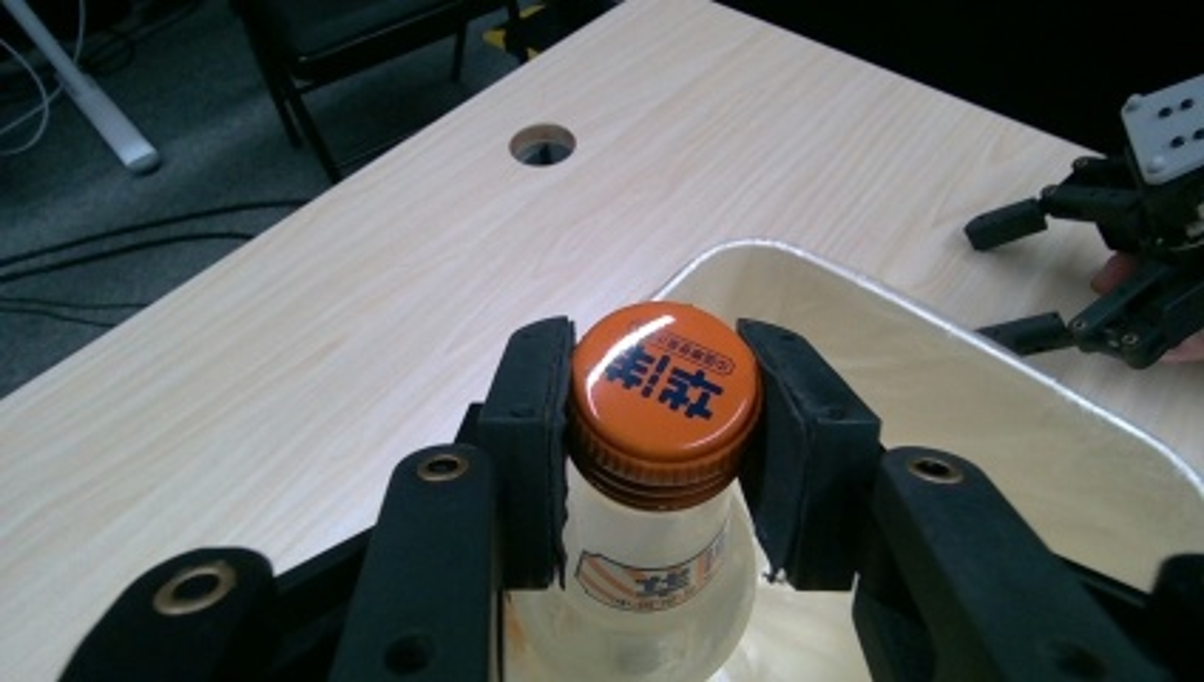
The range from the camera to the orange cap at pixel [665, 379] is 0.090 m.
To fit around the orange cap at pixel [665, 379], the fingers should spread 0.026 m.
